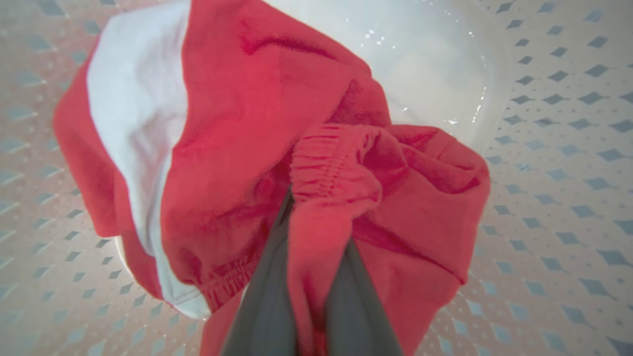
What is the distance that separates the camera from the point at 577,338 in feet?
0.235

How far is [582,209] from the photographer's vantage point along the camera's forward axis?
0.279ft

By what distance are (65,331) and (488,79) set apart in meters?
0.257

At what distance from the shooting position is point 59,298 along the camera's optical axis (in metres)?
0.111

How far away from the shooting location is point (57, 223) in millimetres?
115

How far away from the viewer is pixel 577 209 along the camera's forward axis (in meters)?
0.086

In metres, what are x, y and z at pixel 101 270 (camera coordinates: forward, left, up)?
(0.135, 0.126, -0.059)

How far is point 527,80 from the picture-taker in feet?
0.386

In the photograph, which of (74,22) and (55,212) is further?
(55,212)

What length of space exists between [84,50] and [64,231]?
9.3cm

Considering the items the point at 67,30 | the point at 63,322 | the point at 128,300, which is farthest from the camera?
the point at 128,300

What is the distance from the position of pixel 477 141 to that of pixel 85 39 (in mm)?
197

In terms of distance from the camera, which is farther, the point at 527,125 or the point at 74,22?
the point at 527,125

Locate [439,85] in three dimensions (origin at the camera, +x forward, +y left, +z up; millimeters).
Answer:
(147, -76, 52)

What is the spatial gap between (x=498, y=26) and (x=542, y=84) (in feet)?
0.128

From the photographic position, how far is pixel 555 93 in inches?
4.12

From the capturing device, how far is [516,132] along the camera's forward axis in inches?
4.69

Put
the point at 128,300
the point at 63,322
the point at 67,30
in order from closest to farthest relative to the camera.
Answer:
the point at 67,30 < the point at 63,322 < the point at 128,300

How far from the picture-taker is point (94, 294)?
0.412ft

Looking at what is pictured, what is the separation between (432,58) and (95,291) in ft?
0.776

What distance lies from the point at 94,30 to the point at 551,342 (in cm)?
21.2

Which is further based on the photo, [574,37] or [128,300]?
[128,300]

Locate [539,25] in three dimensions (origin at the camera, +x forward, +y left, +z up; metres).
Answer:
(0.108, -0.106, 0.069)
